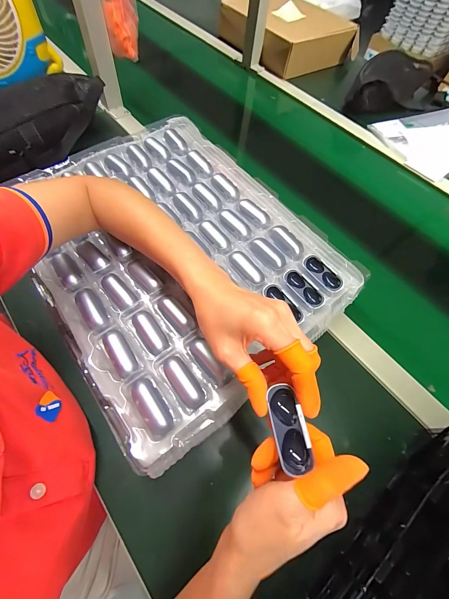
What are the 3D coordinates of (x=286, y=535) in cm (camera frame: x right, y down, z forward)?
(3.8, 14.3, 16.5)

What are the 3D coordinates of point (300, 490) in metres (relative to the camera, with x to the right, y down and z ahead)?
(0.047, 0.119, 0.168)

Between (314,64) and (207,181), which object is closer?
(207,181)

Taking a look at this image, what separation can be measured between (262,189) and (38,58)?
57.2cm

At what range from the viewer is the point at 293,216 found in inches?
15.34

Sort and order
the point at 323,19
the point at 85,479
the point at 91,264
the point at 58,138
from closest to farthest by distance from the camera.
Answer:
the point at 85,479
the point at 91,264
the point at 58,138
the point at 323,19

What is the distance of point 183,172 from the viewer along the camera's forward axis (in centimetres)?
42.4

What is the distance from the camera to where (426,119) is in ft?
2.362

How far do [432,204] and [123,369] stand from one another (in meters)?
0.681

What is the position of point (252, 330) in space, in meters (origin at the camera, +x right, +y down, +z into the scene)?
(0.020, 0.021, 0.189)

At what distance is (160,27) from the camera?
92.3 cm

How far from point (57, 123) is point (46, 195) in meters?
0.326

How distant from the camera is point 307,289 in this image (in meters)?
0.343

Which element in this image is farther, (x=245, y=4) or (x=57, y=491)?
(x=245, y=4)

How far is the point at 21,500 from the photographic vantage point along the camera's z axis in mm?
217

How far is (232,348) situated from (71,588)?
1.446ft

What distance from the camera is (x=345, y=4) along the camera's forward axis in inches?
52.12

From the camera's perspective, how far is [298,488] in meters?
0.169

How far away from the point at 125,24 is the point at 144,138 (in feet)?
0.734

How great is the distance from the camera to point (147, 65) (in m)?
0.826

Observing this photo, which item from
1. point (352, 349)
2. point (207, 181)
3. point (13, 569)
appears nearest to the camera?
point (13, 569)

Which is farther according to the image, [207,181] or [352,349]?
[207,181]

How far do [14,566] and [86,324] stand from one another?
0.203 m
